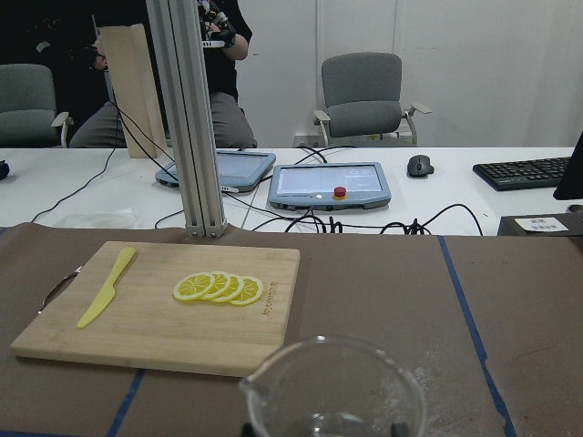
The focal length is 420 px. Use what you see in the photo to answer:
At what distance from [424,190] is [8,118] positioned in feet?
7.73

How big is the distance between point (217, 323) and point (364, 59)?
1981 mm

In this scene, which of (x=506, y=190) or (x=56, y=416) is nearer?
(x=56, y=416)

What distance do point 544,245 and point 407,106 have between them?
1956 millimetres

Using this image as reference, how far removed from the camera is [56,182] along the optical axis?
4.043 feet

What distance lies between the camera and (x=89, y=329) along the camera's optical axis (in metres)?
0.53

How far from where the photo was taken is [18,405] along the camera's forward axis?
458 mm

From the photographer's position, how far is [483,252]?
671 mm

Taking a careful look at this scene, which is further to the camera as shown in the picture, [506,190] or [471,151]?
[471,151]

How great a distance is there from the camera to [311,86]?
247.1 cm

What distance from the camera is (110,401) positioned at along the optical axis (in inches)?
18.02

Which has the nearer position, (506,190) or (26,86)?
(506,190)

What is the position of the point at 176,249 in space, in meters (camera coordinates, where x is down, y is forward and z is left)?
(0.053, 0.678, 0.187)

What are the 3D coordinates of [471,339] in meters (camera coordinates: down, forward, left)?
(0.150, 0.518, -0.220)

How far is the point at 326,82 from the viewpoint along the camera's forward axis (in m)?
2.22

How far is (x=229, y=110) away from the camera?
5.091 feet

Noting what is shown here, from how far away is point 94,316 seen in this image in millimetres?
547

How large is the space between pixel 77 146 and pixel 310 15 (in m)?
1.43

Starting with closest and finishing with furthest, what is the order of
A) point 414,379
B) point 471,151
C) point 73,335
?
point 414,379, point 73,335, point 471,151

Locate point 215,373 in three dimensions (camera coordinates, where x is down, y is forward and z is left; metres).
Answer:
(0.179, 0.481, 0.088)

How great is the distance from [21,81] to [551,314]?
8.864 ft

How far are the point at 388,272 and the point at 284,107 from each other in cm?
205.6

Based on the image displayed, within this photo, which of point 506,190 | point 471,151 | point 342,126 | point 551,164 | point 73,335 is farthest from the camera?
point 342,126
